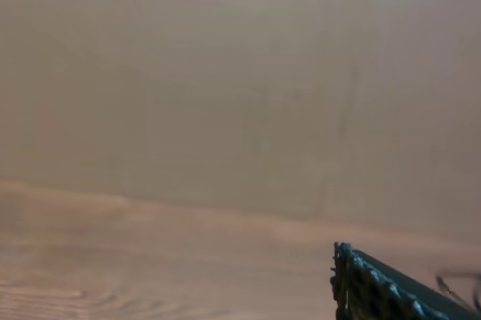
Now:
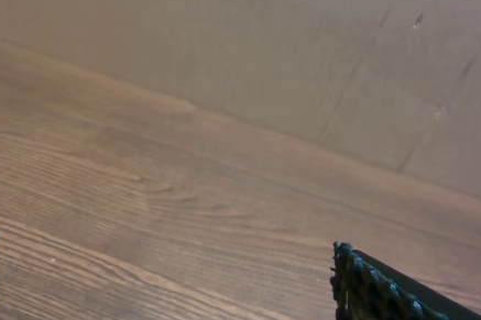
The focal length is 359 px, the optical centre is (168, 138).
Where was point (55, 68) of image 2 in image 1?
out of view
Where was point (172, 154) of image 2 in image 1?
[110, 258]
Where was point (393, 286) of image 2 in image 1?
on the gripper
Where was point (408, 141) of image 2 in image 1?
[318, 192]
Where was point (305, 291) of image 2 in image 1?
out of view
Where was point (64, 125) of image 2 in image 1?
[5, 254]
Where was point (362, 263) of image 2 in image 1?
on the gripper
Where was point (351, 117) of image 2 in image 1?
[266, 181]
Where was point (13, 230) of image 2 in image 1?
out of view
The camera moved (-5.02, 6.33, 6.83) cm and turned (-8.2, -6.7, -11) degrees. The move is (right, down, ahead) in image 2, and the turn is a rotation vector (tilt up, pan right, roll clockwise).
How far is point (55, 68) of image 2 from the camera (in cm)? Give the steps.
Same point in image 1: out of view, so can't triangulate
Estimated depth: about 60.3 cm
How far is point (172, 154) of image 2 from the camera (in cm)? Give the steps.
Same point in image 1: (110, 258)
Lens distortion: small
Without the rotation = (110, 258) rotated by (8.2, 6.7, 11) degrees = (138, 194)
Parallax in y = 194 - 154 = 40 px
Pixels from centre = 194 - 138 = 56 px
Depth = (focal length * move down - pixels from centre * move ahead) / parallax = (359 * 6.33 - 56 * 6.83) / 40 = (2272.47 - 382.48) / 40 = 1889.99 / 40 = 47.2 cm
